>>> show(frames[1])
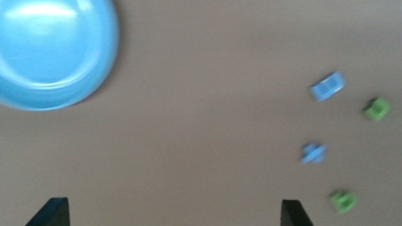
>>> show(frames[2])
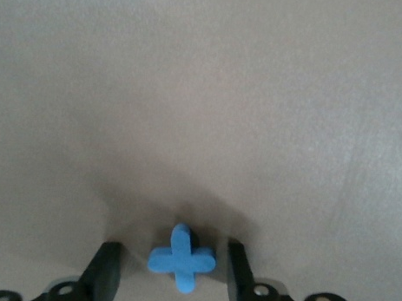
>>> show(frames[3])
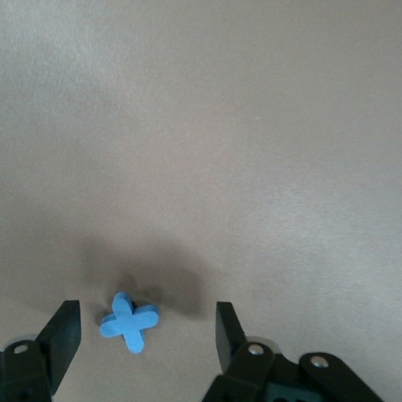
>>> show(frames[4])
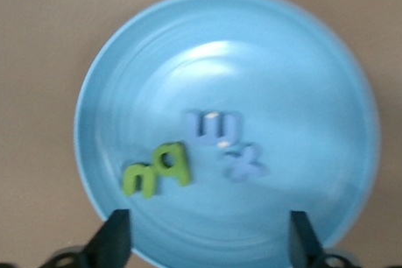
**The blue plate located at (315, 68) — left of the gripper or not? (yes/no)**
no

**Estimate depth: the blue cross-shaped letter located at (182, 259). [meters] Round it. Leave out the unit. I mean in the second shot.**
0.15

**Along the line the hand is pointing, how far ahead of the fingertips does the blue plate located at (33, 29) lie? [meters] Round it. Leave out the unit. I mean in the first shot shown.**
0.30

